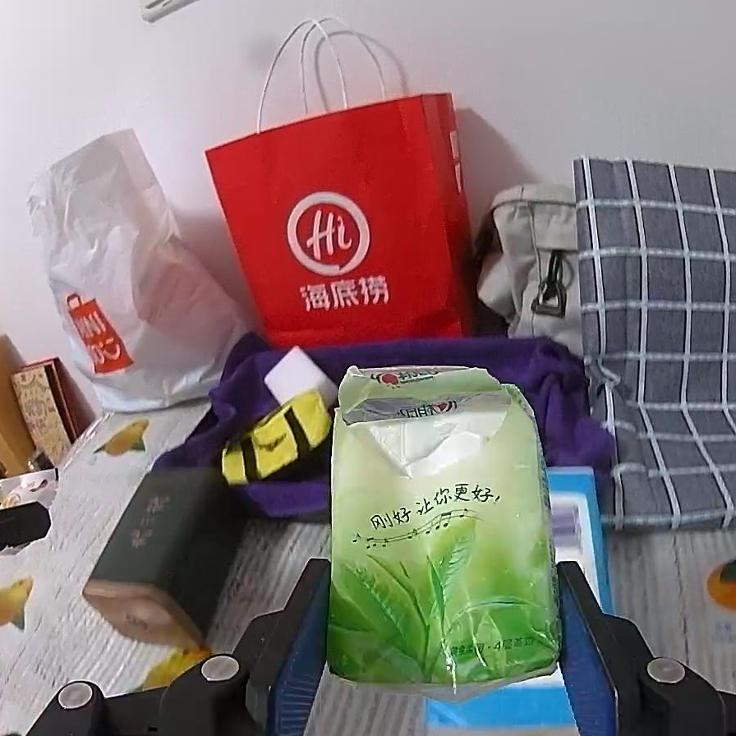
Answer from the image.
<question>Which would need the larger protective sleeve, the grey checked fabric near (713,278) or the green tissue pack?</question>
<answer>the grey checked fabric</answer>
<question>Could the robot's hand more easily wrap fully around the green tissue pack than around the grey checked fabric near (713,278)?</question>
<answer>yes</answer>
